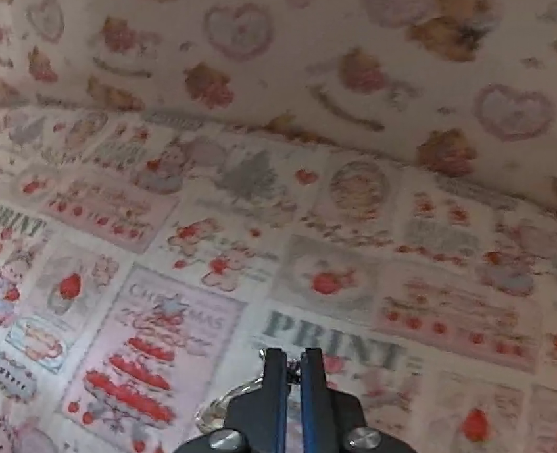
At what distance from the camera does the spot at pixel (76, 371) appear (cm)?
13.9 cm.
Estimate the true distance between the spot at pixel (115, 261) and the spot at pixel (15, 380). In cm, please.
7.1 cm.
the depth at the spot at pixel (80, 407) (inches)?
5.1 in.
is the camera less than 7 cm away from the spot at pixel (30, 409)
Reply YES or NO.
NO.
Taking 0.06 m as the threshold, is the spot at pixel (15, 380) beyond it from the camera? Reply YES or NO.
YES.
